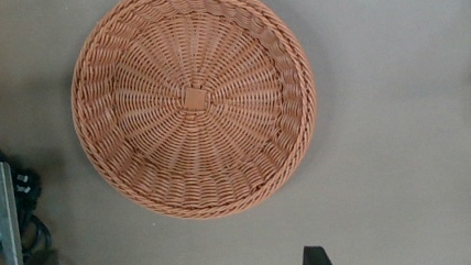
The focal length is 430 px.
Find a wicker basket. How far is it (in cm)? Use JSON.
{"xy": [193, 84], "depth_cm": 54.2}
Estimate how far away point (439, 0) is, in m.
0.530
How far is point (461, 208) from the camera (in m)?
0.588
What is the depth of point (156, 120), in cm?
55.3
